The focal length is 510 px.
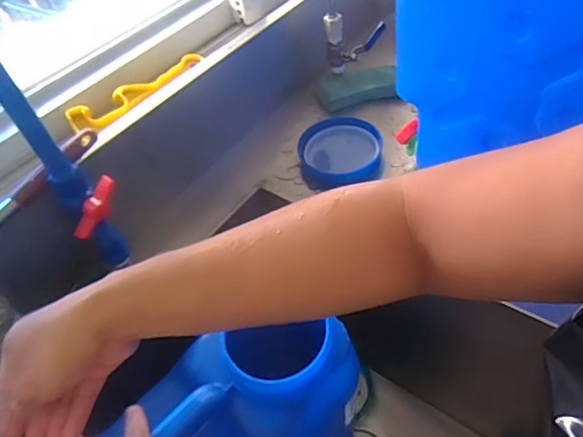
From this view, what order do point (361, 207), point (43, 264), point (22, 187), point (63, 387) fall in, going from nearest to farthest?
point (361, 207) → point (63, 387) → point (22, 187) → point (43, 264)

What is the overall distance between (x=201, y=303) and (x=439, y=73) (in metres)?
0.355

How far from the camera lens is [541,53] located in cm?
42.1

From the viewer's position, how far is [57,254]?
0.600 meters

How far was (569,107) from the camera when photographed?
0.434 meters

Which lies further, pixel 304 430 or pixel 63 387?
pixel 304 430

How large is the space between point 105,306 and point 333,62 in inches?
23.69

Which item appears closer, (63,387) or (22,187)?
(63,387)

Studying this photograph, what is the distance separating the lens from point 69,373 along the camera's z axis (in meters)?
0.364

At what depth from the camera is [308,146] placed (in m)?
0.755

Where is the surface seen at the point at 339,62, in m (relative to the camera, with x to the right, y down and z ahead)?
(0.083, -0.263, 0.822)

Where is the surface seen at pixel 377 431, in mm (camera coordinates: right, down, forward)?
(145, 338, 867)

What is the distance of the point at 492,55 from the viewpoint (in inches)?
18.15

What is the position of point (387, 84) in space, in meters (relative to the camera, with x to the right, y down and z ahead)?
(0.161, -0.225, 0.816)

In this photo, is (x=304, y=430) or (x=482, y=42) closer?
(x=482, y=42)

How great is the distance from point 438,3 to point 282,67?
0.364 m

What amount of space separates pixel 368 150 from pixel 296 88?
19.9 cm

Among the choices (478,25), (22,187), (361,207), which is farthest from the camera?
(22,187)

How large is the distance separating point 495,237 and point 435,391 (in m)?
0.663

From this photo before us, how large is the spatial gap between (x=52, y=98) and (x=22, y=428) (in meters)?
0.404

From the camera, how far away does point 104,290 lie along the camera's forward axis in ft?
1.171

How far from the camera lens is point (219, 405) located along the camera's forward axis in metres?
0.519

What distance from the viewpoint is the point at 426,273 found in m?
0.329
